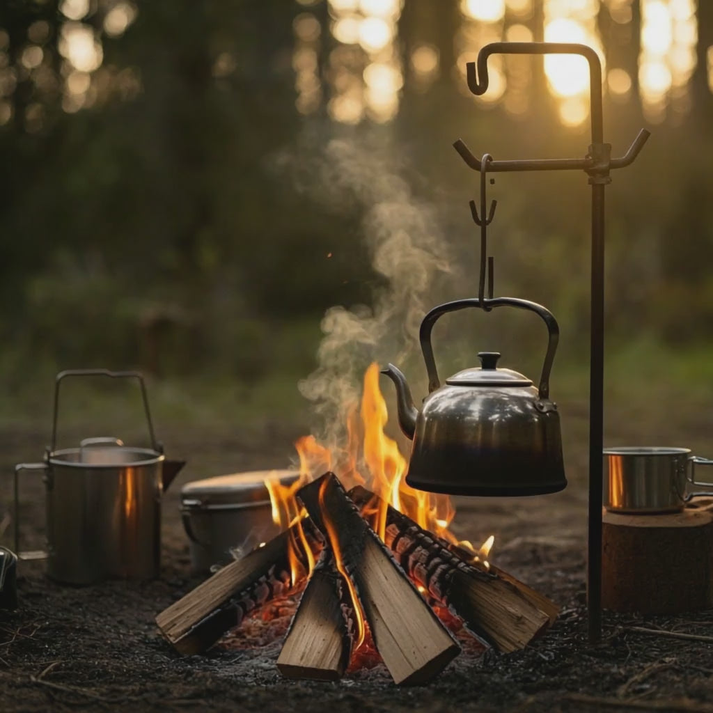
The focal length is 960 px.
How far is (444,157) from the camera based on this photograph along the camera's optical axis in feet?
45.3

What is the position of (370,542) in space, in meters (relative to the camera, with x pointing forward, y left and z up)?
(3.22, -0.05, -0.63)

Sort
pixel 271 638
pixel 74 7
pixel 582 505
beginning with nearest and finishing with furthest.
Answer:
pixel 271 638
pixel 582 505
pixel 74 7

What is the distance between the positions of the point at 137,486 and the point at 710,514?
2.36m

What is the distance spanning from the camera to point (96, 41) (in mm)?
12977

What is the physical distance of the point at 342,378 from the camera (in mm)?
5812

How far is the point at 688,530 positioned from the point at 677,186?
51.2 feet

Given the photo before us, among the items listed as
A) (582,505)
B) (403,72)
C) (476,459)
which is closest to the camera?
(476,459)

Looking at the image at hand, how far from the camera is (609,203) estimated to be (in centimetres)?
1748

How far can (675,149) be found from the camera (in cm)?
1780

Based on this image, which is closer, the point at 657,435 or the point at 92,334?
the point at 657,435

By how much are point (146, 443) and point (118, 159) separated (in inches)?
243

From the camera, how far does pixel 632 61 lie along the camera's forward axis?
71.2ft

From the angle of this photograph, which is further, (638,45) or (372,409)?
(638,45)

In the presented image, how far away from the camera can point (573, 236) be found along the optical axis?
54.9 ft

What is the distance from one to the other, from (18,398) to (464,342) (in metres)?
5.19

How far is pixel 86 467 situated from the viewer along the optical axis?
4.11 m

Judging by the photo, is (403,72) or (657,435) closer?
(657,435)

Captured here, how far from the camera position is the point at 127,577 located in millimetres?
4188

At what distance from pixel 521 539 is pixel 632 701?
2594 millimetres

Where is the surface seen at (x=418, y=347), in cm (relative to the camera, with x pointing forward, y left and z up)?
(688, -45, 6)

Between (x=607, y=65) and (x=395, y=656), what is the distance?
20045 mm

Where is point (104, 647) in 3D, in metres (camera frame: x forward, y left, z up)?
(3.29, 0.87, -1.00)
